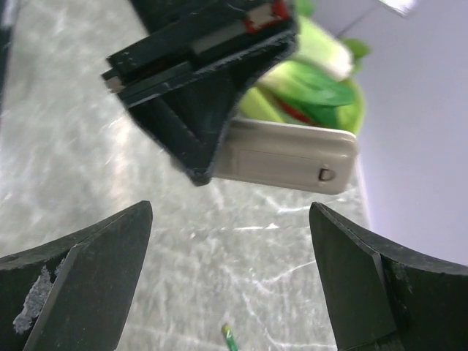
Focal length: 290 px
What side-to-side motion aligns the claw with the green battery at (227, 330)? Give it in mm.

left by 14 millimetres

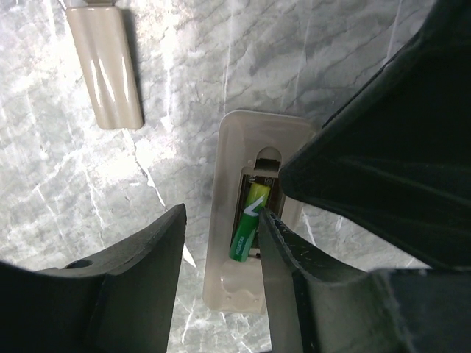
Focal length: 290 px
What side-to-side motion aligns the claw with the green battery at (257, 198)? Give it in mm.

right by 18 millimetres

